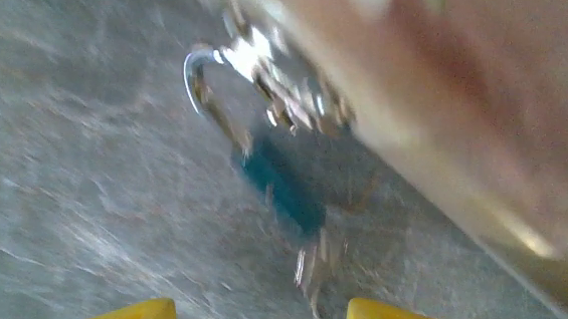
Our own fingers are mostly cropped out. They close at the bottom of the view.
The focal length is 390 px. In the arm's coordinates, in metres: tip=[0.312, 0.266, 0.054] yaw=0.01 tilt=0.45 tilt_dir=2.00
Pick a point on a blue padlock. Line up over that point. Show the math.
Blue padlock: at (281, 187)
Going straight down, the gripper lands at: (282, 272)
Error right in the image ~ 0.000 m
Error up in the image ~ 0.028 m
Image right, in the arm's axes = (cos(yaw), sin(yaw)) = (cos(0.01), sin(0.01)) = (1.000, 0.010)
Image up, in the arm's axes = (-sin(yaw), cos(yaw)) = (-0.010, 1.000)
Move = error right * image right + error up * image up = 0.000 * (1.000, 0.010) + 0.028 * (-0.010, 1.000) = (0.000, 0.028) m
Target = tip + move = (0.312, 0.266) + (0.000, 0.028) = (0.312, 0.294) m
Distance to move = sqrt(0.000**2 + 0.028**2) = 0.028 m
Lined up to begin with (within 0.02 m)? 0.028 >= 0.02, so no
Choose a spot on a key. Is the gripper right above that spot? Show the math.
Key: at (316, 273)
Going straight down, the gripper lands at: (282, 272)
Error right in the image ~ 0.011 m
Error up in the image ~ 0.000 m
Image right, in the arm's axes = (cos(yaw), sin(yaw)) = (cos(0.01), sin(0.01)) = (1.000, 0.010)
Image up, in the arm's axes = (-sin(yaw), cos(yaw)) = (-0.010, 1.000)
Move = error right * image right + error up * image up = 0.011 * (1.000, 0.010) + 0.000 * (-0.010, 1.000) = (0.011, 0.000) m
Target = tip + move = (0.312, 0.266) + (0.011, 0.000) = (0.323, 0.266) m
Distance to move = sqrt(0.011**2 + 0.000**2) = 0.011 m
Lined up (within 0.02 m)? 0.011 < 0.02, so yes
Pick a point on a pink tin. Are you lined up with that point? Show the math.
Pink tin: at (457, 103)
Going straight down, the gripper lands at: (282, 272)
Error right in the image ~ 0.053 m
Error up in the image ~ 0.053 m
Image right, in the arm's axes = (cos(yaw), sin(yaw)) = (cos(0.01), sin(0.01)) = (1.000, 0.010)
Image up, in the arm's axes = (-sin(yaw), cos(yaw)) = (-0.010, 1.000)
Move = error right * image right + error up * image up = 0.053 * (1.000, 0.010) + 0.053 * (-0.010, 1.000) = (0.052, 0.054) m
Target = tip + move = (0.312, 0.266) + (0.052, 0.054) = (0.364, 0.320) m
Distance to move = sqrt(0.052**2 + 0.054**2) = 0.075 m
Lined up (within 0.02 m)? 0.075 >= 0.02, so no
